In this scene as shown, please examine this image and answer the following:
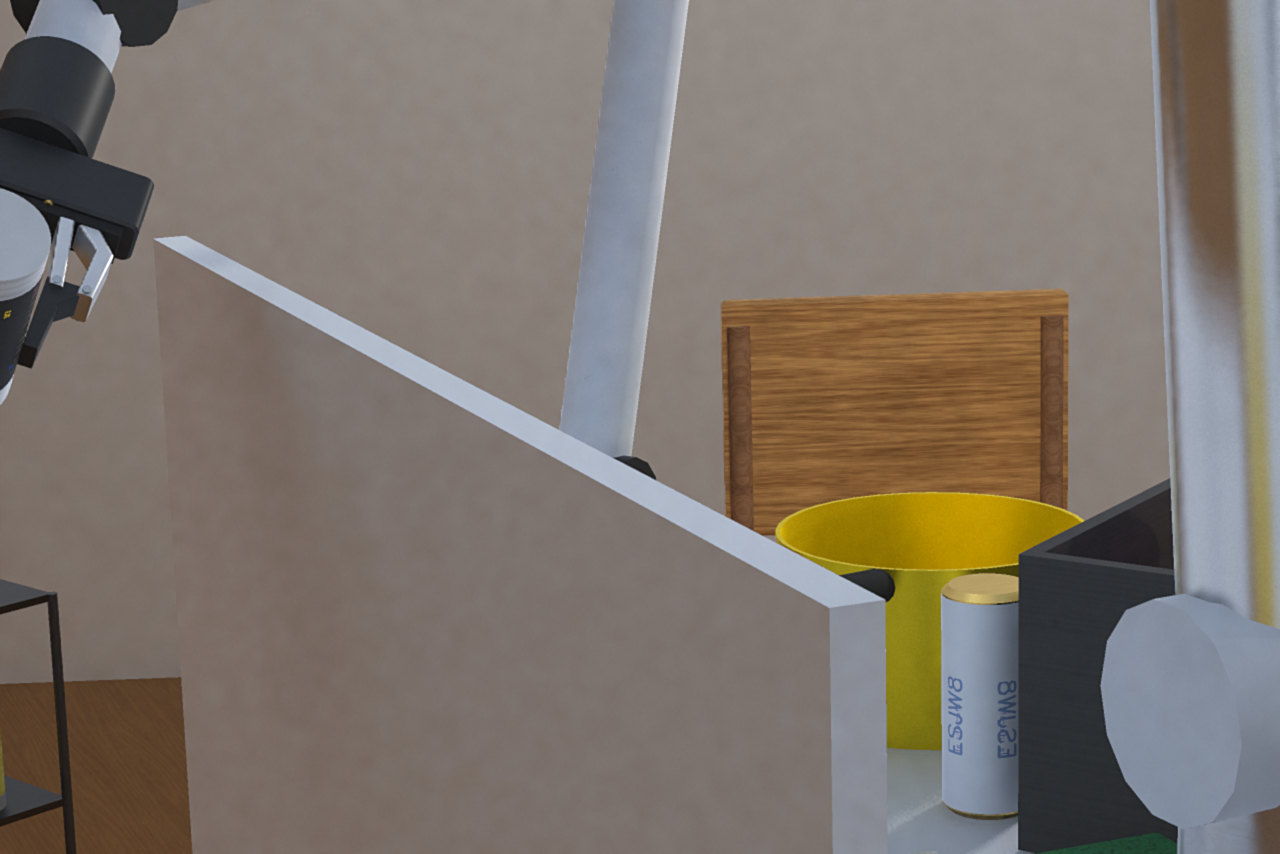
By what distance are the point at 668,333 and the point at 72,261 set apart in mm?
992

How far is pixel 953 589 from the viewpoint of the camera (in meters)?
1.645

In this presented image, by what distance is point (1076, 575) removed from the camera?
61.33 inches

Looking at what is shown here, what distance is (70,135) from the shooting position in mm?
1444

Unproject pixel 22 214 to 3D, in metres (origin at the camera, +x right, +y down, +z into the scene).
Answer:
(-0.284, -0.098, 1.332)

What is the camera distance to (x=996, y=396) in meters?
3.525

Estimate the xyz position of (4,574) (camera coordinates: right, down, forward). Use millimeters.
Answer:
(-1072, 249, 4890)

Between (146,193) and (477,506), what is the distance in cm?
31.5

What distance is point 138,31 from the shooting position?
1526 millimetres

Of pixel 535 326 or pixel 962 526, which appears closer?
pixel 962 526

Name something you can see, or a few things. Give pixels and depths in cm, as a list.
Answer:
- can [980, 696]: 164.2 cm

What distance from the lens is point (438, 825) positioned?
133.9cm

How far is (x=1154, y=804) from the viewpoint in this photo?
4.224 feet

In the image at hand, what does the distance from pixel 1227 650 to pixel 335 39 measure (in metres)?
3.638

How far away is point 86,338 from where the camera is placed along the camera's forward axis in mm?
4809

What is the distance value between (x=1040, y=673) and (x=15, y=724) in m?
3.380

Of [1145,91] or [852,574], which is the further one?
[1145,91]
